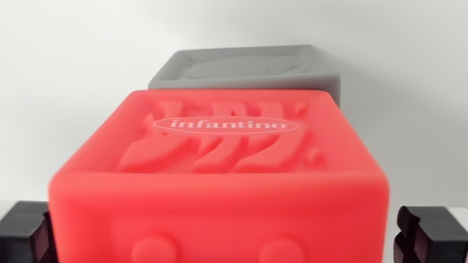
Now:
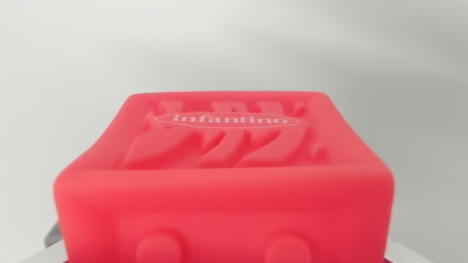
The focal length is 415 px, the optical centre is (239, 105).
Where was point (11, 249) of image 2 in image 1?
[46, 142]
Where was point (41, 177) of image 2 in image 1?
[115, 13]
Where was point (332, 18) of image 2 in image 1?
out of view
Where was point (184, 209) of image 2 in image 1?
moved
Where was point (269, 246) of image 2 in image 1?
moved
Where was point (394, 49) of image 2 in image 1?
out of view
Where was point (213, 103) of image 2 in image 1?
moved
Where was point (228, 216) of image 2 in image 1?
moved
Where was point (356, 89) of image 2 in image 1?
out of view
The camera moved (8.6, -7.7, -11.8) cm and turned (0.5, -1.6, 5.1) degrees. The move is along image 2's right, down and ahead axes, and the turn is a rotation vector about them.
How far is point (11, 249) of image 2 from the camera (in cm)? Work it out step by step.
Match in image 1: (46, 142)
Lens distortion: small
Corrected for the turn = (46, 142) rotated by (-0.5, 1.6, -5.1) degrees = (64, 161)
Parallax in y = 161 − 249 = -88 px
Pixels from centre = 161 − 105 = 56 px
Depth = (focal length × move down − pixels from centre × move ahead) / parallax = (415 × (-7.7) − 56 × (-11.8)) / (-88) = (-3195.5 − (-660.8)) / (-88) = -2534.7 / (-88) = 28.8 cm
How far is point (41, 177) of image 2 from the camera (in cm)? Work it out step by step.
Match in image 1: (115, 13)
Lens distortion: small
Corrected for the turn = (115, 13) rotated by (-0.5, 1.6, -5.1) degrees = (120, 28)
Parallax in y = 28 − 177 = -149 px
Pixels from centre = 28 − 105 = -77 px
Depth = (focal length × move down − pixels from centre × move ahead) / parallax = (415 × (-7.7) − (-77) × (-11.8)) / (-149) = (-3195.5 − 908.6) / (-149) = -4104.1 / (-149) = 27.5 cm
